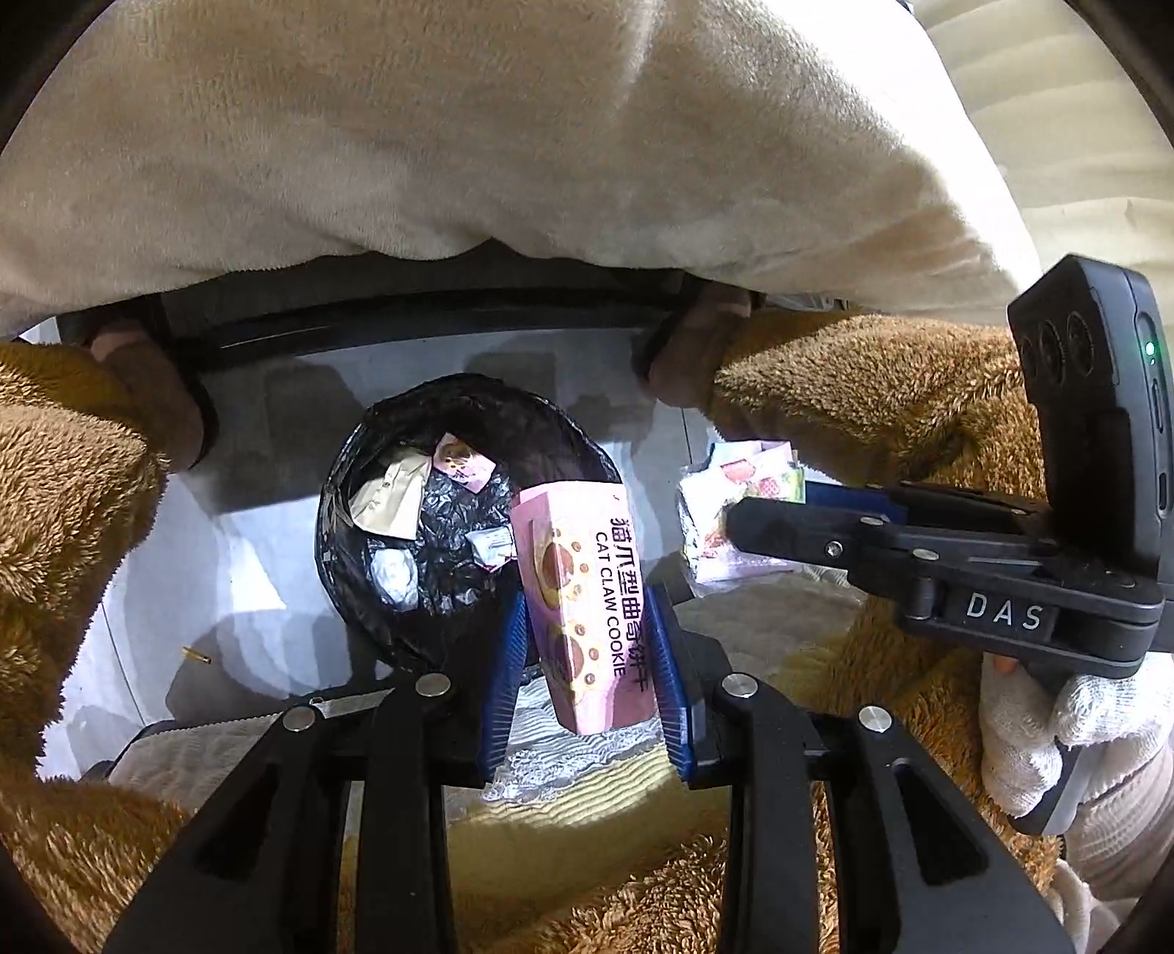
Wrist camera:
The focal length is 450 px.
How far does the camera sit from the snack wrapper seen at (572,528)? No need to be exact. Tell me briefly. About 4 inches.
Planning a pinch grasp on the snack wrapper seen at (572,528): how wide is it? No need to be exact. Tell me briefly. 1 inch, roughly.
